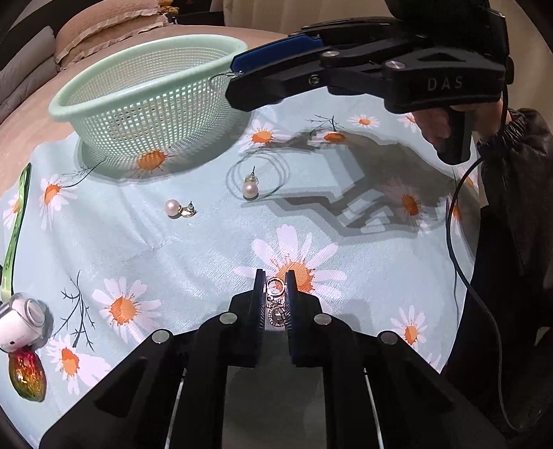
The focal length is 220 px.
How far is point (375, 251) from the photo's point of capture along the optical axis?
0.141 metres

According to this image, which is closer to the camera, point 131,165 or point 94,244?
point 94,244

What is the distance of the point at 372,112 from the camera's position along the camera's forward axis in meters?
0.257

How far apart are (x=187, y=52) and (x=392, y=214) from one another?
30.2 centimetres

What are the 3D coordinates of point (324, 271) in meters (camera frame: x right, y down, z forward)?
(0.029, 0.029, 0.129)

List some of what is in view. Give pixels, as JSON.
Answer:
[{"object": "small silver ring charm", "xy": [276, 288]}, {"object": "iridescent stone", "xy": [27, 379]}, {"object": "green lanyard", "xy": [15, 233]}, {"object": "white cylinder", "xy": [16, 320]}]

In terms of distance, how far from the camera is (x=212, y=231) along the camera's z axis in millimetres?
136

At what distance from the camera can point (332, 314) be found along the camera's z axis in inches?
4.54

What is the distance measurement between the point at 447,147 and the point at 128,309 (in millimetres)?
246

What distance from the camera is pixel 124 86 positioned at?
0.194 metres

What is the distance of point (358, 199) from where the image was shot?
0.537 ft

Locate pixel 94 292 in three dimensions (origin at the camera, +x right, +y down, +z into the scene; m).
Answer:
(-0.104, 0.039, 0.088)

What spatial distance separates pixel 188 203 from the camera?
5.72 inches

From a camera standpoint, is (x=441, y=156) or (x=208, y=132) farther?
(x=208, y=132)

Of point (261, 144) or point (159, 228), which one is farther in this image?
point (261, 144)

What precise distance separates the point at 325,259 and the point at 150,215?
0.122m

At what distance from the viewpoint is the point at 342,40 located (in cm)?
10.1

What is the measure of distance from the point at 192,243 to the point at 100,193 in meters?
0.096
